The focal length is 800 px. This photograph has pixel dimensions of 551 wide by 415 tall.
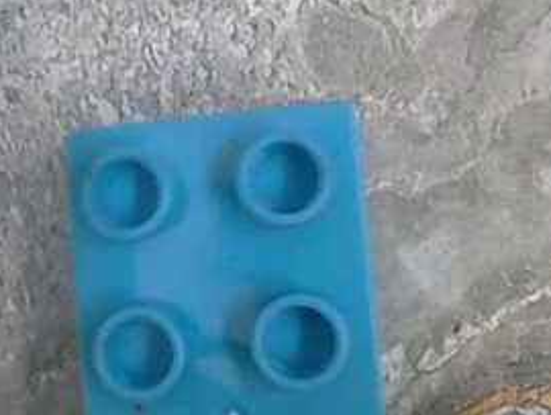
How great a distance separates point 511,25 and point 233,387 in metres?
0.056

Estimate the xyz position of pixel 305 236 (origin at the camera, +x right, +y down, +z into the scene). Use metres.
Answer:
(0.003, 0.003, 0.084)

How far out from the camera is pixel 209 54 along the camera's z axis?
10.4cm

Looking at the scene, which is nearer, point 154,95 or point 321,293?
point 321,293

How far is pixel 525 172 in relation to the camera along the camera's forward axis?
10.0 centimetres

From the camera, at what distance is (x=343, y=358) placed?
8.0 centimetres

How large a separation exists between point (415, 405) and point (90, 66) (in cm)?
6.0

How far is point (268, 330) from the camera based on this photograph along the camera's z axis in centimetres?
8.3

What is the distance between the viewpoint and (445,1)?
0.102 metres

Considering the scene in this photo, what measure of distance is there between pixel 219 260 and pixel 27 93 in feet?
0.133

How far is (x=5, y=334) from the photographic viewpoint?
4.13 inches

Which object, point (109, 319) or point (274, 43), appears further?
point (274, 43)

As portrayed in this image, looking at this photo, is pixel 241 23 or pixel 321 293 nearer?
pixel 321 293

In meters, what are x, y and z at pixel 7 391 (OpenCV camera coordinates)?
(-0.036, 0.024, 0.105)

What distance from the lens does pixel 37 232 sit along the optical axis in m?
0.105

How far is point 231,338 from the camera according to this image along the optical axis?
8.4 centimetres

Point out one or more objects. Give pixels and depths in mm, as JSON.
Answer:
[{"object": "light blue lego", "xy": [227, 362], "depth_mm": 84}]
